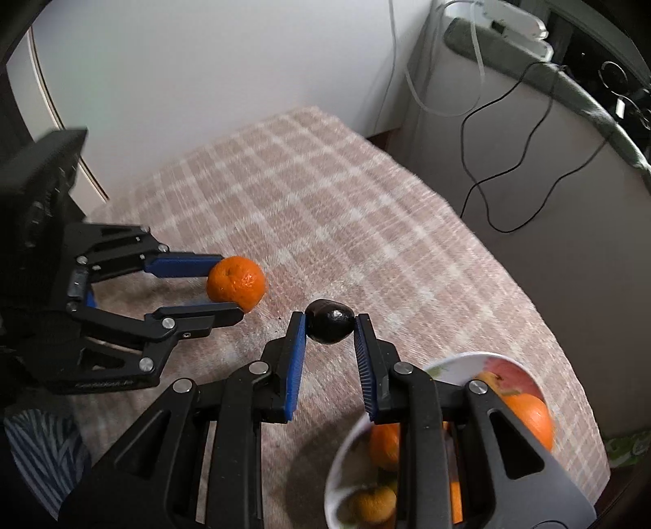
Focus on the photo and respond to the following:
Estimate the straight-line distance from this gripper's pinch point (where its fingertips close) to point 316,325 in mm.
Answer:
7

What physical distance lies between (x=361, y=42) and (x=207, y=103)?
269mm

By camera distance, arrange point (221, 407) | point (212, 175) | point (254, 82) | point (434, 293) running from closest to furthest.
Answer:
1. point (221, 407)
2. point (434, 293)
3. point (212, 175)
4. point (254, 82)

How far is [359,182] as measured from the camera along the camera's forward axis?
25.4 centimetres

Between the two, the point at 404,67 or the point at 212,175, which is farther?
the point at 404,67

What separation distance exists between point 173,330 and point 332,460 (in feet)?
0.433

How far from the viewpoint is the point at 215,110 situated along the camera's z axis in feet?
0.898

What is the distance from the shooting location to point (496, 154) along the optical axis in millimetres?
363

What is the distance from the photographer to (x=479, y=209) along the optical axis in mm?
465

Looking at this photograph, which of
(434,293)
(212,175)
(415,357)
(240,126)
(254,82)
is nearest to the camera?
(415,357)

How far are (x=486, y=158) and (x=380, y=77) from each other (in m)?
0.259

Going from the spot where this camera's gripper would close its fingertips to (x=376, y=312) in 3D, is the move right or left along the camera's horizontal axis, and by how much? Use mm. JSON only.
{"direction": "right", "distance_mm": 37}

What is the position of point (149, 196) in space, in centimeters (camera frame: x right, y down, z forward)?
(-20.9, -7.2, 23.6)

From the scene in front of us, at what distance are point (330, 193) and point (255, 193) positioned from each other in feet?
0.249

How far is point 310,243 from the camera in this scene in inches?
8.45

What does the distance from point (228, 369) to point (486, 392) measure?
0.526 ft

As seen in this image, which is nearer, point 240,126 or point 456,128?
point 240,126

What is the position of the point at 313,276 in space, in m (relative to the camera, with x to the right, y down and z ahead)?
(-0.011, 0.015, 0.200)

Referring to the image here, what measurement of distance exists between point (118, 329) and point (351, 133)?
320mm

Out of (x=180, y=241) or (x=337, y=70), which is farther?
(x=337, y=70)

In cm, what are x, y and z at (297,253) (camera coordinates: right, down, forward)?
(-2.5, -0.3, 20.9)

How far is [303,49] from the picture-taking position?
26.9 cm

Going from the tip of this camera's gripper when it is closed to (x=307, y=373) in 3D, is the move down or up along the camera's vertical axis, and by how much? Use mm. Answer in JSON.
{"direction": "down", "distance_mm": 44}

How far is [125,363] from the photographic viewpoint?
0.080 metres

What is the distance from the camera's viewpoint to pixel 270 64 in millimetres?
264

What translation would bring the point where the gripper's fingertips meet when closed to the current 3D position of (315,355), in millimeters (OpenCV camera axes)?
(-10, 33, 39)

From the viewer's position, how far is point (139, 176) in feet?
0.867
